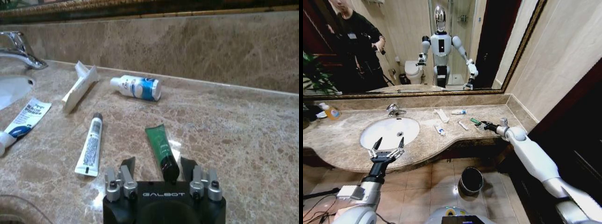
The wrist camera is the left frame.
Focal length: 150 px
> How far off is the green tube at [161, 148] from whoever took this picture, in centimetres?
23.2 centimetres
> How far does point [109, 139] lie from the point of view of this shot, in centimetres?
29.4 centimetres
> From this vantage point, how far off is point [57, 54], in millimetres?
684 millimetres
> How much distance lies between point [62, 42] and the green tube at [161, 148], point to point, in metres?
0.617 metres
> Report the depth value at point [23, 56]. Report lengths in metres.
0.633 metres
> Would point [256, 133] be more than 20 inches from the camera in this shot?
no
